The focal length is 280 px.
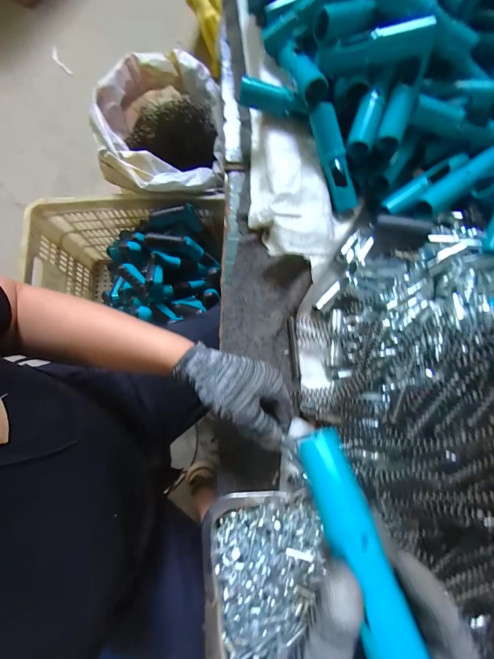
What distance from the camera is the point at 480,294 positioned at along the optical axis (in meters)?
0.30

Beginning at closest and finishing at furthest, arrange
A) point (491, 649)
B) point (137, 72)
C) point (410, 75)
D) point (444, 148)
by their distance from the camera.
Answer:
1. point (491, 649)
2. point (410, 75)
3. point (444, 148)
4. point (137, 72)

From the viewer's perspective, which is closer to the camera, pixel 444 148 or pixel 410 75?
pixel 410 75

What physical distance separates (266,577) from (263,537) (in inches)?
1.26

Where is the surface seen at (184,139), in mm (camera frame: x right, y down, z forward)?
(-234, -713, 1032)

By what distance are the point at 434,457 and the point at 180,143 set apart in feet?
4.05

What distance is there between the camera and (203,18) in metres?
1.24

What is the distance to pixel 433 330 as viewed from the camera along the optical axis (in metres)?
0.31

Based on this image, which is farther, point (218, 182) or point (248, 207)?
point (218, 182)

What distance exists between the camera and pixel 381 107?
33.8 centimetres

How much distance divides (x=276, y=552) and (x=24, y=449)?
0.26m

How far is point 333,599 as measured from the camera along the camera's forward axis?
144 mm

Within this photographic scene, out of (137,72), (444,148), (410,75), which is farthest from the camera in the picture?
(137,72)

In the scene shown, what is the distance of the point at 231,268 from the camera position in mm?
371

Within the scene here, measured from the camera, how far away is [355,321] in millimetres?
338

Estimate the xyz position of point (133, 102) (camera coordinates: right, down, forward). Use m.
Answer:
(-0.308, -0.617, 0.747)

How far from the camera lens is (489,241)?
12.43 inches

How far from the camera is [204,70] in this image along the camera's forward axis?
0.75 meters

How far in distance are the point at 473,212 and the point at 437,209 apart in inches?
2.34

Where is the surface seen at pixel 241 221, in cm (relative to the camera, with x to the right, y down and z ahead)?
(-0.8, -15.0, 38.2)

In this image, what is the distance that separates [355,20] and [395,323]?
352mm

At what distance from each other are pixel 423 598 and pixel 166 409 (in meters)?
0.41

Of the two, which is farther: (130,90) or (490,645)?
(130,90)
